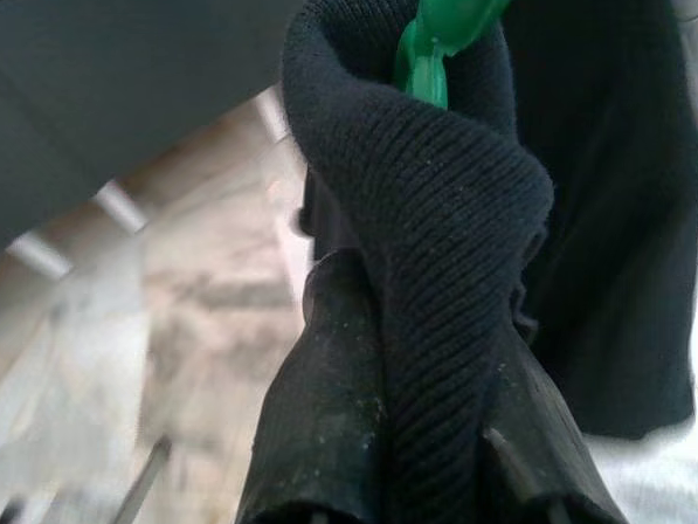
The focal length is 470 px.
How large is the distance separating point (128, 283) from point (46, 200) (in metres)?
0.234

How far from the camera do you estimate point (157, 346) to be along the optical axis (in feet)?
2.944

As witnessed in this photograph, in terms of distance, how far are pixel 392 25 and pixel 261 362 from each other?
0.803m

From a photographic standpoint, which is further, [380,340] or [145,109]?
[145,109]

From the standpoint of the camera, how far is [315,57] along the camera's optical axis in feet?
0.261

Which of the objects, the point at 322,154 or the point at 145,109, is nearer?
the point at 322,154

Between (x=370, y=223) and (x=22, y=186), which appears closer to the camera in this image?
(x=370, y=223)

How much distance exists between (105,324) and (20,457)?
0.857 feet

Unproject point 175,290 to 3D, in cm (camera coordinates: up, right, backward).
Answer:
(-5.9, -35.2, -95.9)

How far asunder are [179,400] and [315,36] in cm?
85.2

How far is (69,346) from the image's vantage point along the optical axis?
0.933 m

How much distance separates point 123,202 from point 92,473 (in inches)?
20.67

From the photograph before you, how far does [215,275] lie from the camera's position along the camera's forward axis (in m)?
0.963

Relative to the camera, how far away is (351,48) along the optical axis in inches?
3.33

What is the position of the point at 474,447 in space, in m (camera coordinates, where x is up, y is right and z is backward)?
(-0.022, 0.015, -0.054)

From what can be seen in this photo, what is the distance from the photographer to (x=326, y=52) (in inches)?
3.18

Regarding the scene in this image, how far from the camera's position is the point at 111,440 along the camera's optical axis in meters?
0.810

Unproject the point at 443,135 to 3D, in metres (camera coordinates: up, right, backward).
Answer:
(0.016, 0.012, -0.058)

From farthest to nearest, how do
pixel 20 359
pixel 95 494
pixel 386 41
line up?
pixel 20 359, pixel 95 494, pixel 386 41

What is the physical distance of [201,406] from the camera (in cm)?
81.4

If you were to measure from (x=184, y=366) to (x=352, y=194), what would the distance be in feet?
2.878

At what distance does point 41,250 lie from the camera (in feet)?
3.089

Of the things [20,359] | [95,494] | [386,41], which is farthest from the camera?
[20,359]
